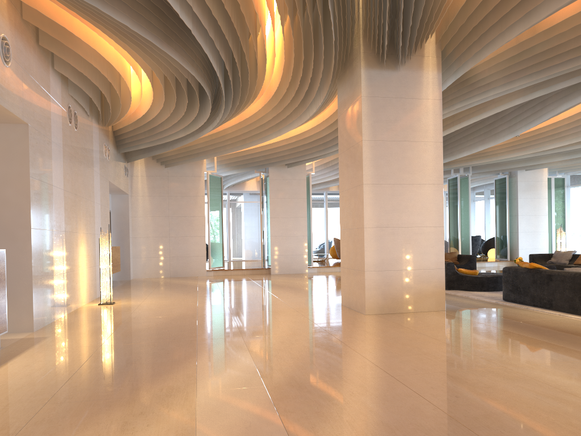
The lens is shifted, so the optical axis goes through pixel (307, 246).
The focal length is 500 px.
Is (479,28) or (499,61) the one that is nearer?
(479,28)

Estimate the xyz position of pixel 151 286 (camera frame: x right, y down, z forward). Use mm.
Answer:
(-3986, 1004, 12842)

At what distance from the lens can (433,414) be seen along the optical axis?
10.1 feet

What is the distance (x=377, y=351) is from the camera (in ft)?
15.9

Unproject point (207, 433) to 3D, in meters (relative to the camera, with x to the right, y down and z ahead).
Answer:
(-0.57, 1.05, 2.84)

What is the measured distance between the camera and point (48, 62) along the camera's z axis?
7198 mm

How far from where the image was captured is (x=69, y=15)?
6667 mm

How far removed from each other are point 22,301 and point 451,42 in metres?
6.72

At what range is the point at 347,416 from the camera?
307 cm

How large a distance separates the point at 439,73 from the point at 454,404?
18.3 ft

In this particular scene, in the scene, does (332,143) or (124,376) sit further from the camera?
(332,143)

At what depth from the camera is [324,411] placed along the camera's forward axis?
3.16m

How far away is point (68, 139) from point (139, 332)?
4.00 metres

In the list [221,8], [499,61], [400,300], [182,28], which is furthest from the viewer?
[499,61]

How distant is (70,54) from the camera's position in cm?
740

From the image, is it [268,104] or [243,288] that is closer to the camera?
[268,104]

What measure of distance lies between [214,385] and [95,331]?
318cm

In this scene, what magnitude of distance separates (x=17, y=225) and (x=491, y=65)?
7328 mm

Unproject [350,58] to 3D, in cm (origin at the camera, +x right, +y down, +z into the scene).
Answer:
(65, -286, 763)

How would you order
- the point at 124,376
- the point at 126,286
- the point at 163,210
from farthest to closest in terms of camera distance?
the point at 163,210 > the point at 126,286 > the point at 124,376

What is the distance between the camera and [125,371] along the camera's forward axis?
4259mm

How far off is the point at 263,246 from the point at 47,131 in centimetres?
1100

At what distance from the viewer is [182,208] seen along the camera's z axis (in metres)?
16.2
